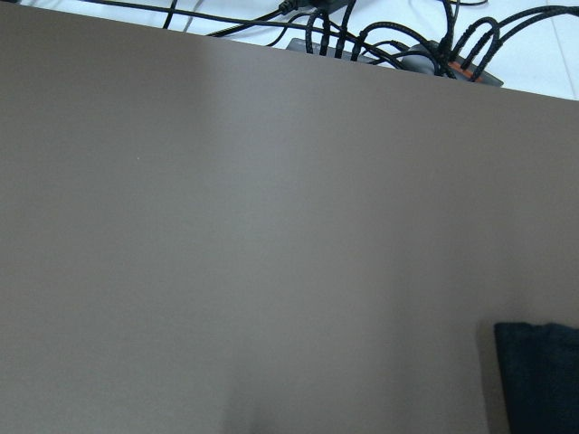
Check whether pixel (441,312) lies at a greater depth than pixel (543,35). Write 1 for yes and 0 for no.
0

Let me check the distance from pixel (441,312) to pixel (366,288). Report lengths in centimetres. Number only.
4.7

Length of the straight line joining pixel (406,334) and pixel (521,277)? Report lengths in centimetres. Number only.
9.0

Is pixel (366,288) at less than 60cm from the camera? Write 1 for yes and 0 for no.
1

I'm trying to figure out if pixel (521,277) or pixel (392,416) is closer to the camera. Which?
pixel (392,416)

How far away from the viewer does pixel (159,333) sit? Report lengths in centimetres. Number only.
23.5

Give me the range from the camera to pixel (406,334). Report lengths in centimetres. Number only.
24.7

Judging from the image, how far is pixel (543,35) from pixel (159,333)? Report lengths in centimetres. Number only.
57.6

